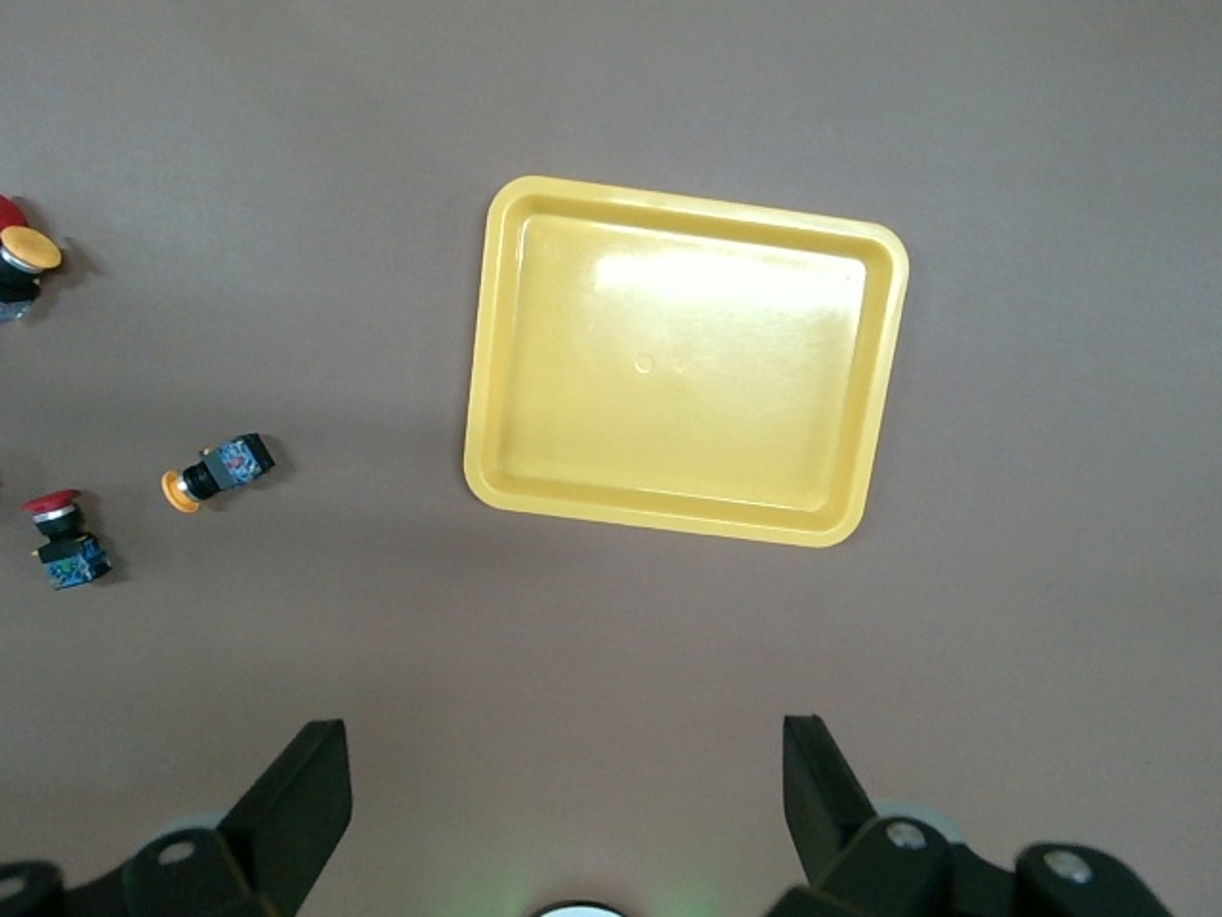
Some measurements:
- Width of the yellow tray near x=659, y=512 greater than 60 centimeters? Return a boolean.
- false
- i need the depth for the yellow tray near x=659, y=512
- roughly 61.2 centimeters
